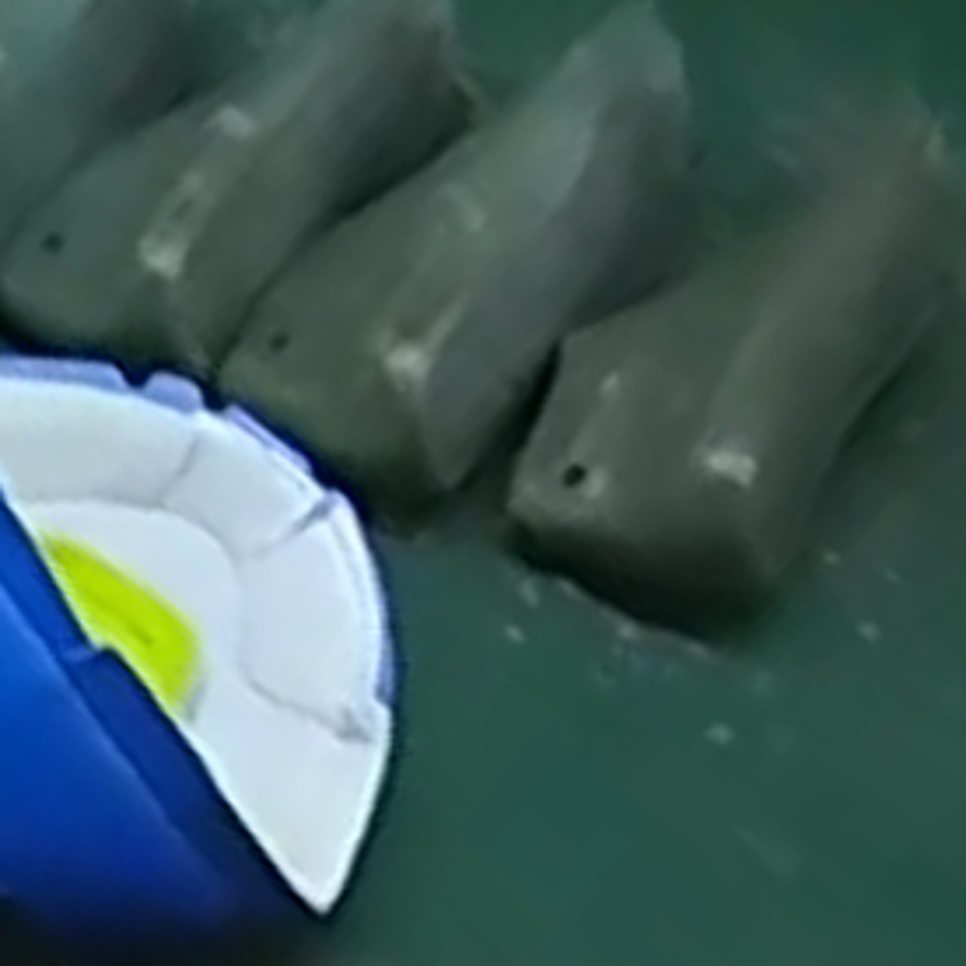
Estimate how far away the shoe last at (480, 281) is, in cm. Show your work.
Edge pixels: (678, 39), (308, 447)
True span ~ 17.6 cm
Span in the image = sqrt((678 - 308)**2 + (447 - 39)**2) = 551 px
Focal length ~ 2690 px
Distance = focal length * true span / span in the image = 2690 * 17.6 / 551 = 85.9 cm
